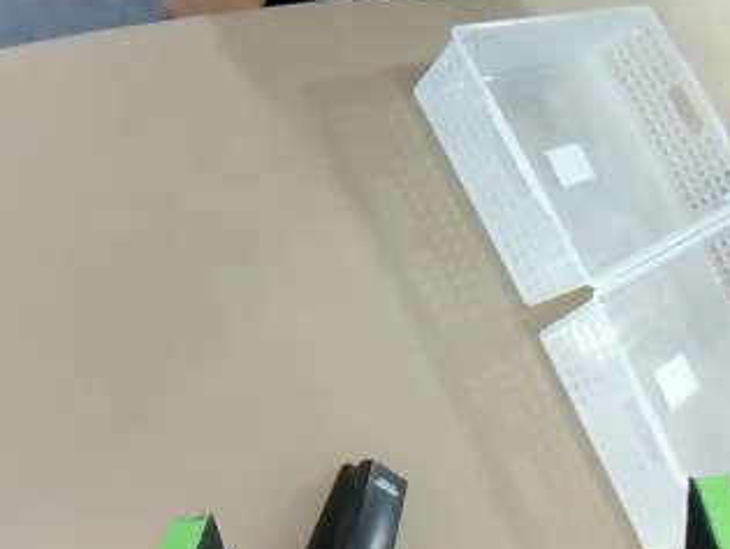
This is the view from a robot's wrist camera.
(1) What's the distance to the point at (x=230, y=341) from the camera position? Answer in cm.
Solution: 49.3 cm
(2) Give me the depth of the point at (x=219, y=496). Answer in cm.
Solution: 45.3 cm
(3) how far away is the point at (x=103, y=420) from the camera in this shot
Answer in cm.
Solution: 43.5 cm
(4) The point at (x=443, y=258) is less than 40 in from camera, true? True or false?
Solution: true
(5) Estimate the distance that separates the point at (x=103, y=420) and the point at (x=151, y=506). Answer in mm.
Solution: 53 mm
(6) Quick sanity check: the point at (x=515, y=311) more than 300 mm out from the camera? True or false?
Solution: true
